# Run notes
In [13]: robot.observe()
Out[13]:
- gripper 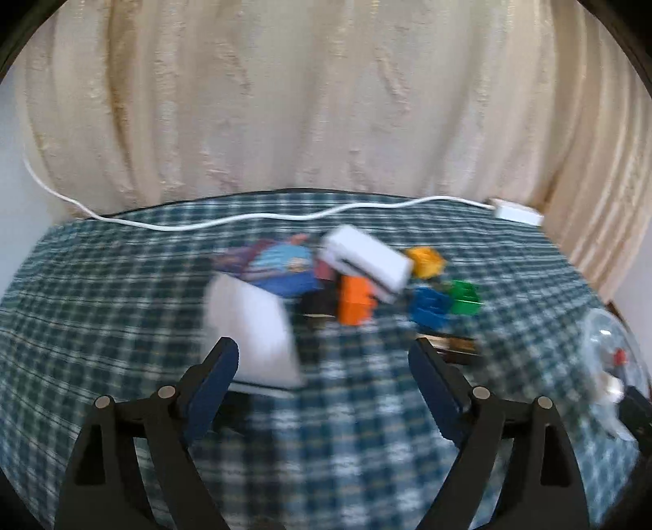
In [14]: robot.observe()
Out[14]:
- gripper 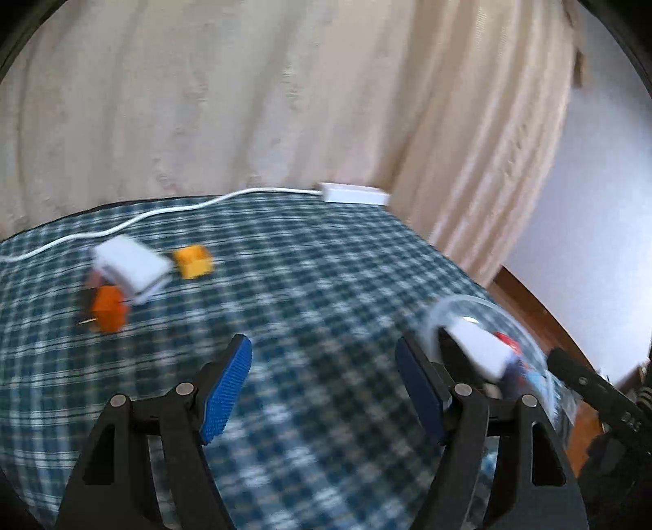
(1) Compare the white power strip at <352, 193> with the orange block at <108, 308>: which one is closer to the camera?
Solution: The orange block
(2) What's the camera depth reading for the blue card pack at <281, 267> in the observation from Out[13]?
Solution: About 21.2 cm
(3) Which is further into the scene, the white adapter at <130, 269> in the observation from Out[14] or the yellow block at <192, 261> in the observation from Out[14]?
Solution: The yellow block
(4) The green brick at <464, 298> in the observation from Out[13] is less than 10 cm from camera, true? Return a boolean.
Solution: False
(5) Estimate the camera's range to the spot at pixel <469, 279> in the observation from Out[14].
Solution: About 40.4 cm
